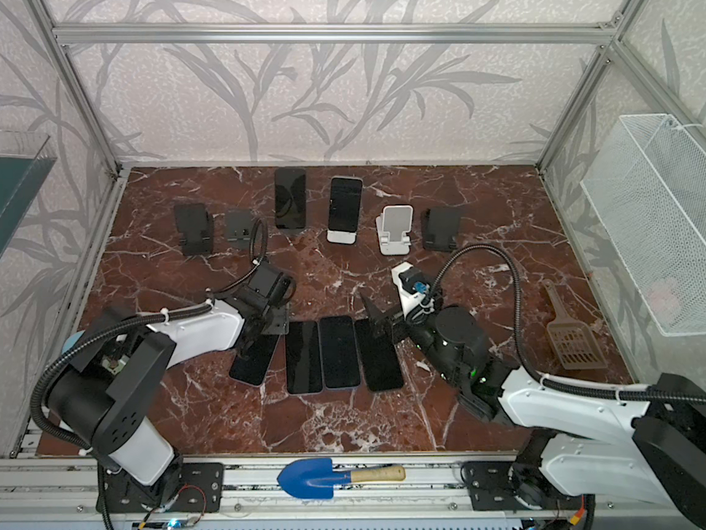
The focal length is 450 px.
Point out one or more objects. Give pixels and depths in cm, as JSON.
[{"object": "black folding stand", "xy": [440, 224], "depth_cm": 103.7}, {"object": "blue-edged phone", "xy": [338, 332], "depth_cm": 92.6}, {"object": "aluminium front rail", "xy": [433, 487], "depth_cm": 77.1}, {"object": "white stand", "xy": [395, 225], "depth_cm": 103.7}, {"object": "blue trowel wooden handle", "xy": [314, 478], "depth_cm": 77.0}, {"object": "brown slotted tray", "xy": [576, 345], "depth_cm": 92.0}]
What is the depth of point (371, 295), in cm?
99.7
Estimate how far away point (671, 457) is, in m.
0.425
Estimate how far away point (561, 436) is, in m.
0.654
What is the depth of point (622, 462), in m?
0.534
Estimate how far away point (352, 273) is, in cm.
103.4
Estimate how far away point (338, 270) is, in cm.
103.5
